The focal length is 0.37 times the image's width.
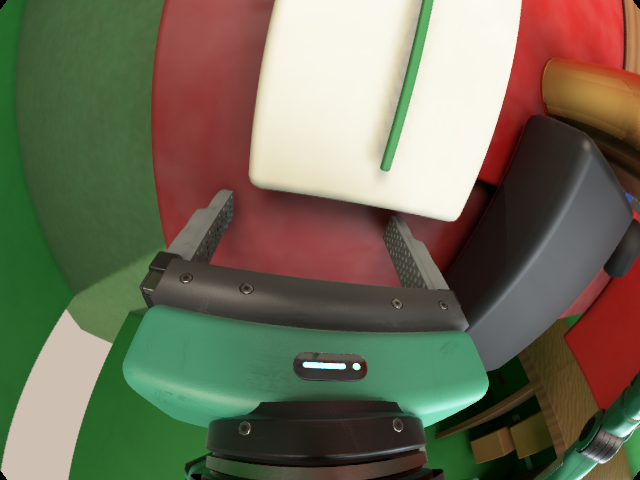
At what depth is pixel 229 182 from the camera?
0.147 meters

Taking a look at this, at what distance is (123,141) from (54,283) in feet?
5.302

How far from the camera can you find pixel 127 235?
995 millimetres

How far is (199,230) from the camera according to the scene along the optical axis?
0.355ft

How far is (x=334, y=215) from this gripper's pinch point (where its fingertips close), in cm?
1.6

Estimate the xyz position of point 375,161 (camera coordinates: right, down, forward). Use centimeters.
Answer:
(2.7, -3.8, 10.9)

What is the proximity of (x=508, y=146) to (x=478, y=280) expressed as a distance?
0.100 meters

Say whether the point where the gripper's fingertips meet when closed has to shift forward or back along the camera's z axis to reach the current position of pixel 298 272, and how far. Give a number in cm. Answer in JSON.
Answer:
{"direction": "forward", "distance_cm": 3.1}

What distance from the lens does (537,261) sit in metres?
0.105

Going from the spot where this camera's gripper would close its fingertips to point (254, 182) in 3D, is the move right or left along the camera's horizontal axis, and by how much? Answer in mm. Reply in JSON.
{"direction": "left", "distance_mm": 28}

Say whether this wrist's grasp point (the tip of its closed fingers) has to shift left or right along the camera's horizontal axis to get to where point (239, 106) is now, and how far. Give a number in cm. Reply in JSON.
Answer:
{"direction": "left", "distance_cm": 4.2}

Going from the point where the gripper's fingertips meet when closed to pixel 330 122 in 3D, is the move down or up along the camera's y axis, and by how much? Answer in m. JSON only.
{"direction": "up", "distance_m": 0.035}

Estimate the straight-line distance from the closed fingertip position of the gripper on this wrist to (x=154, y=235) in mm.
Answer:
1185

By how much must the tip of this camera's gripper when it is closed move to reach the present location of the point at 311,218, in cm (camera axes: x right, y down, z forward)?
(-0.1, 0.3, 0.2)

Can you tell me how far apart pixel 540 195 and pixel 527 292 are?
7.6cm

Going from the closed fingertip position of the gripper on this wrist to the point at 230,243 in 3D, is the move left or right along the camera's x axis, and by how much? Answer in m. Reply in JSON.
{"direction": "left", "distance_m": 0.064}

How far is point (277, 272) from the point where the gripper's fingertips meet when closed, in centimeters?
6.2

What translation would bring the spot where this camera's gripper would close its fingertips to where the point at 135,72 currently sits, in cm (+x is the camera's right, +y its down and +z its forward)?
(-72.2, -64.2, 40.1)

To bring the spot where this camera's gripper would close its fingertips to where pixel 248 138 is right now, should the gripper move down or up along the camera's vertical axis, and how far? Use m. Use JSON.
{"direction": "up", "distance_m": 0.044}

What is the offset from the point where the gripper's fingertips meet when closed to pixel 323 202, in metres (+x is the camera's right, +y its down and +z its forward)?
(0.008, -0.008, -0.005)
